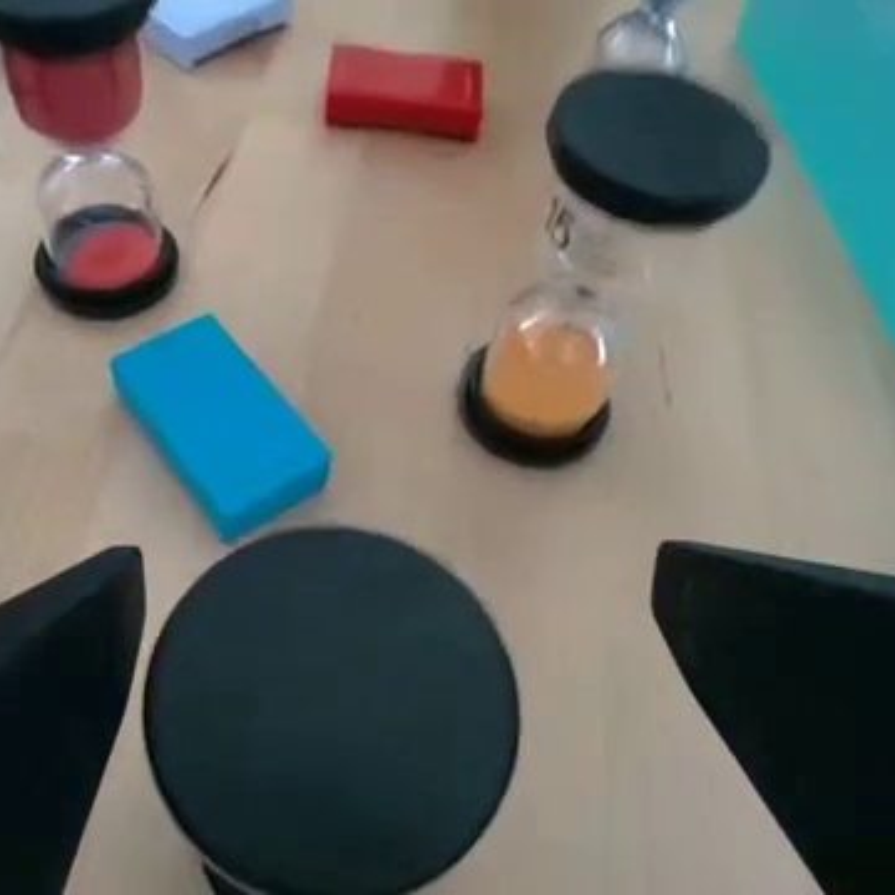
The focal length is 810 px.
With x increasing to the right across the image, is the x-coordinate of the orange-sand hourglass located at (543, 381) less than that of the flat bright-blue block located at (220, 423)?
no

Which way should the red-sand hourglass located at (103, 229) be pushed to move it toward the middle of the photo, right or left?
right

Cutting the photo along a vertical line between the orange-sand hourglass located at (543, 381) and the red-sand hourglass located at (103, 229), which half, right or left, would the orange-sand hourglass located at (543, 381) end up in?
right

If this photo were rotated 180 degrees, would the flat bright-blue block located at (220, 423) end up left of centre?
no

